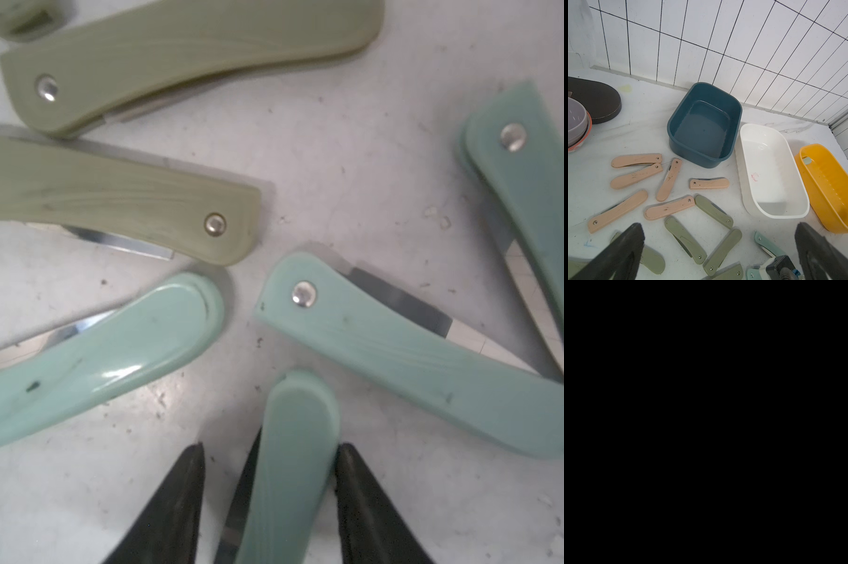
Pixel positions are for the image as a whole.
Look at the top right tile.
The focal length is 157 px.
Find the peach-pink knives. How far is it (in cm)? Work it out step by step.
Position in the image: (669, 182)
Edge pixels: (660, 201), (679, 159)
Span in pixels = sqrt((679 - 660)^2 + (201 - 159)^2) = 46 px
True span ≈ 9.6 cm
Depth = focal length * true span / span in pixels = 157 * 9.6 / 46 = 32.8 cm
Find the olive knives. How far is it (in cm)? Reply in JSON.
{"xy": [684, 238], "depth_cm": 29.6}
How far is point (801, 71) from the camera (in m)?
0.56
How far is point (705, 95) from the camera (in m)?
0.50
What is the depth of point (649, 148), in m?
0.37
